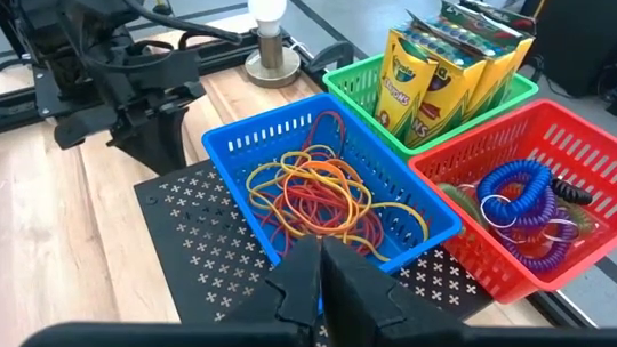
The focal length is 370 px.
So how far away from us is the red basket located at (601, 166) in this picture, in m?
0.29 m

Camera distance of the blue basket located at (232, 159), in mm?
289 mm

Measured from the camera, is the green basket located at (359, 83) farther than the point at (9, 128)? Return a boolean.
false

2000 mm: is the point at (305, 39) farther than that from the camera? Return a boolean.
true

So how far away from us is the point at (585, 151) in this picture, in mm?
295 mm

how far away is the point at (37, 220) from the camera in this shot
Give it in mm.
436 mm

